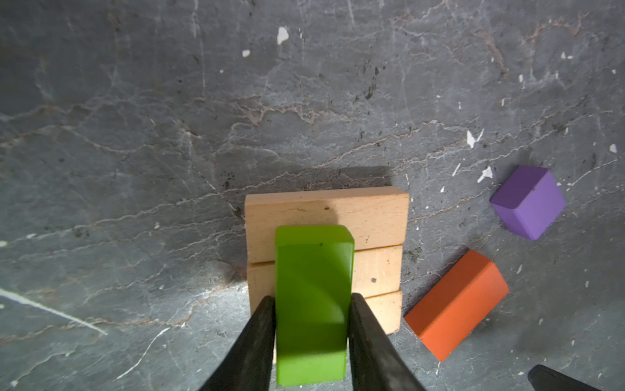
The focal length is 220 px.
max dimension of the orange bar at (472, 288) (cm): 5.9
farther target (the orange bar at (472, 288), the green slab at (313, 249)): orange bar
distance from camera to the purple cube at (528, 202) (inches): 4.8
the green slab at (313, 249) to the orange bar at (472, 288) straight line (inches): 4.4
